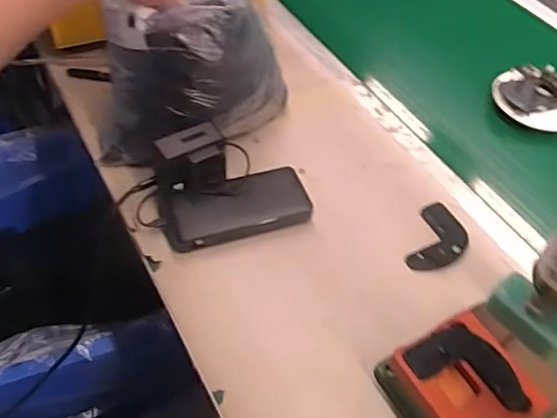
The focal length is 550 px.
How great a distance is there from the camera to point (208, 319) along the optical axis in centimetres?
55.0

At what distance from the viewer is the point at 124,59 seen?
593mm

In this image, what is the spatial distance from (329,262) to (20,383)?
398mm

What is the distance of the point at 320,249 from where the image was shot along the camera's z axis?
607 millimetres

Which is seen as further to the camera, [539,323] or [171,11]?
[171,11]

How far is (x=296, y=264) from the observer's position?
0.593m

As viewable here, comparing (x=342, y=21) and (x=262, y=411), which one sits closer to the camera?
(x=262, y=411)

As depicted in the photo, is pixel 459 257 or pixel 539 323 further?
pixel 459 257

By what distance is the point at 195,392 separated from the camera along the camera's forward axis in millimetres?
782

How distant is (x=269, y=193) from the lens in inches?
24.41

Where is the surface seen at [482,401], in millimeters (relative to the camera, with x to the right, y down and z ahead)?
(169, 159, 457)

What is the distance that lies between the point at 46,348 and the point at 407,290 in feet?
1.435

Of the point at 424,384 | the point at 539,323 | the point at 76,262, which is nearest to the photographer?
the point at 539,323

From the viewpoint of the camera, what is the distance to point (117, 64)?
0.608 meters

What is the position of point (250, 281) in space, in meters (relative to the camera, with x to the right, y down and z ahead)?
(-0.029, 0.075, 0.577)

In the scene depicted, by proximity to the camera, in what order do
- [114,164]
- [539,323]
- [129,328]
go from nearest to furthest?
1. [539,323]
2. [114,164]
3. [129,328]

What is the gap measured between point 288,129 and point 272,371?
32.7 centimetres

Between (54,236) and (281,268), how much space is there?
0.558 metres

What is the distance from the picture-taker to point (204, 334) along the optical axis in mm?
541

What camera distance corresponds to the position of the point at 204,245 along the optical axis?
59.2 cm

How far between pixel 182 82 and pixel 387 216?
273 mm

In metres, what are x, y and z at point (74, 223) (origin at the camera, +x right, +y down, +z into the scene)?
(-0.365, 0.027, 0.988)

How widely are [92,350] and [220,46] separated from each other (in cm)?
39.8
